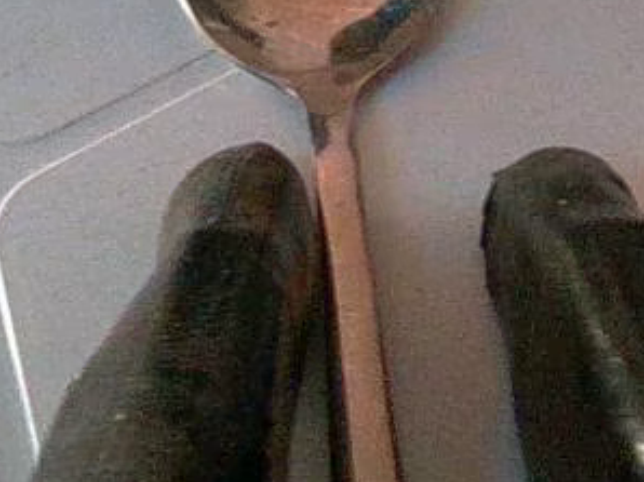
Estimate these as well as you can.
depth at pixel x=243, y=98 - 0.120 m
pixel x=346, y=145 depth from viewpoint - 0.119 m
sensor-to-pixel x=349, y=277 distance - 0.102 m
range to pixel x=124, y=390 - 0.065 m
